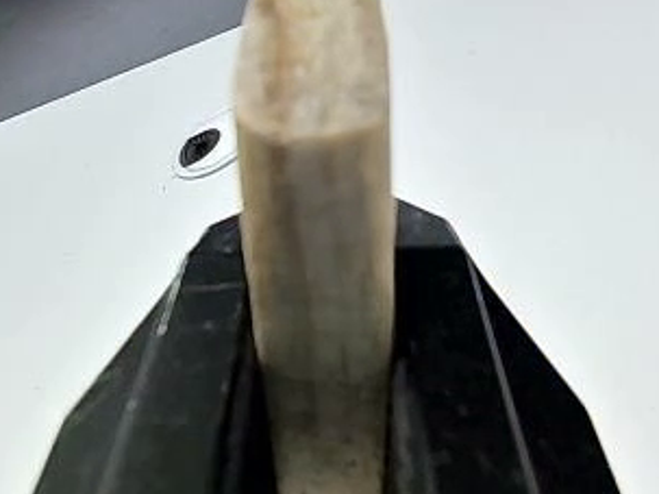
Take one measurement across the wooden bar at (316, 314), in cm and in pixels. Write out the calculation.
True span ≈ 1.3 cm
Opposite edges: (253, 317), (392, 312)
Span in the image = √((392 - 253)² + (317 - 312)²) = 139 px
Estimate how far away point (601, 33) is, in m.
0.260
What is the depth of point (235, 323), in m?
0.066
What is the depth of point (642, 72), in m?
0.236
